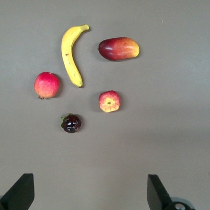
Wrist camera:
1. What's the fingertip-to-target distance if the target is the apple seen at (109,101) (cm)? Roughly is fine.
Roughly 42 cm.
